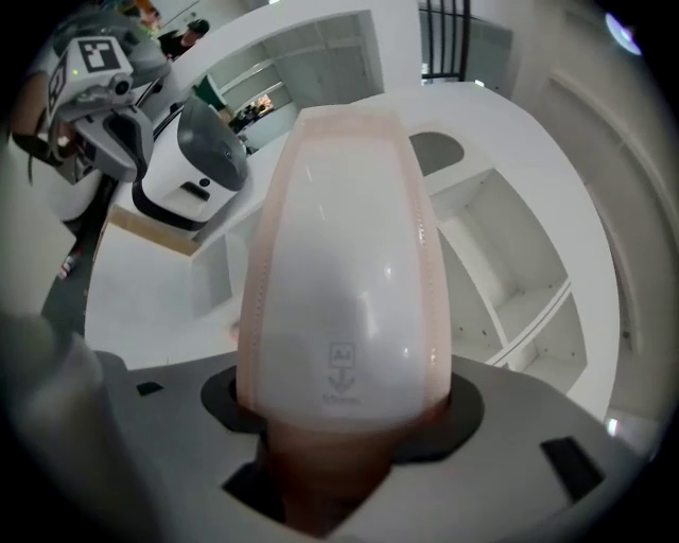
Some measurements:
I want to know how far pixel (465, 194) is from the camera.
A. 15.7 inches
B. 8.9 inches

A

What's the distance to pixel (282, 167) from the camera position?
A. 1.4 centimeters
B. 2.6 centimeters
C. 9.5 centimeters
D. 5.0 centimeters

C

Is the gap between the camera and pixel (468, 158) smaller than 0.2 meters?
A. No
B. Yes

A

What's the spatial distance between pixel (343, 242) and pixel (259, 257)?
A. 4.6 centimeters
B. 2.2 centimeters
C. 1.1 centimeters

A

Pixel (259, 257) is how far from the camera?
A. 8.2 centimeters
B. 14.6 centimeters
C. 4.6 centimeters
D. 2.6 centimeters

A

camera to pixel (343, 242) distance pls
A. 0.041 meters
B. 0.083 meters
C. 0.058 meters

B

